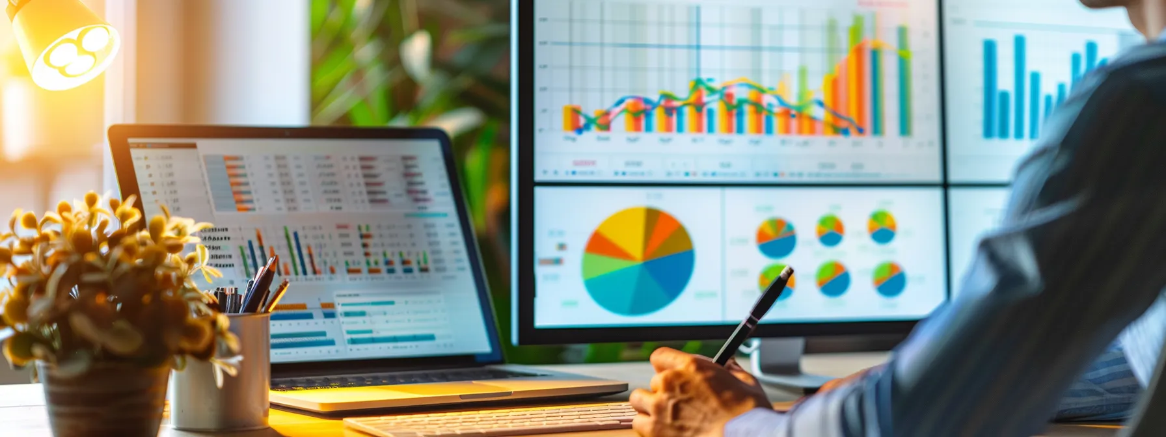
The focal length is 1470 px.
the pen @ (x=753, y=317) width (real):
1 cm.
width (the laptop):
28 cm.
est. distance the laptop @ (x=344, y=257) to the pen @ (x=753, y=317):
38 cm.
